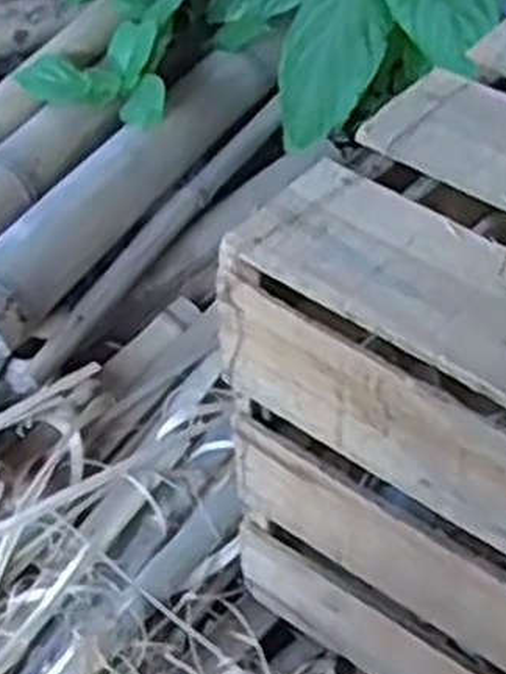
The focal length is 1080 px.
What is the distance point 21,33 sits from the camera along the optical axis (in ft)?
4.017

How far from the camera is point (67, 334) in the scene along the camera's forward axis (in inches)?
38.39

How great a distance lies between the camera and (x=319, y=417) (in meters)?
0.631

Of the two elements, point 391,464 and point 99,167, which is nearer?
point 391,464

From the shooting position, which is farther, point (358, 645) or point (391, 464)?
point (358, 645)

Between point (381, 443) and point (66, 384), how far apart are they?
42.2 centimetres

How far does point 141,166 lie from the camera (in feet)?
3.528

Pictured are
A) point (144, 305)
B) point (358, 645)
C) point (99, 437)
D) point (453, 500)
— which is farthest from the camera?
point (144, 305)

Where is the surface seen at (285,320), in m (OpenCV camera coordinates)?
(0.018, -0.009, 0.598)

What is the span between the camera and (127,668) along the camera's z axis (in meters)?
0.825

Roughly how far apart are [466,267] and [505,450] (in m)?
0.106

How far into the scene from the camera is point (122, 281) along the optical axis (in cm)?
102.2

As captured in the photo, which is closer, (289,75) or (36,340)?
(36,340)

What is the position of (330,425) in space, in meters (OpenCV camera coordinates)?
(0.045, 0.051, 0.626)

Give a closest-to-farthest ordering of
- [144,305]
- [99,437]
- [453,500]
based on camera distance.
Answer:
[453,500], [99,437], [144,305]

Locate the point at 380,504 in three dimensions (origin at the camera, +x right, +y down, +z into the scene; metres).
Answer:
(0.077, 0.102, 0.647)

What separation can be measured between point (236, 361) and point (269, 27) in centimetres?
63.0

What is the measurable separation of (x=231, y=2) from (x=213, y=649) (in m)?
0.713

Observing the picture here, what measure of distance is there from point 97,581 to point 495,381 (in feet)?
1.440

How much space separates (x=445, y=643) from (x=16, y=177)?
2.016ft

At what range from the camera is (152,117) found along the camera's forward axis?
1087 mm

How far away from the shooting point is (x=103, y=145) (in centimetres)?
109.0

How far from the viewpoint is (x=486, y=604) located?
62.6 cm
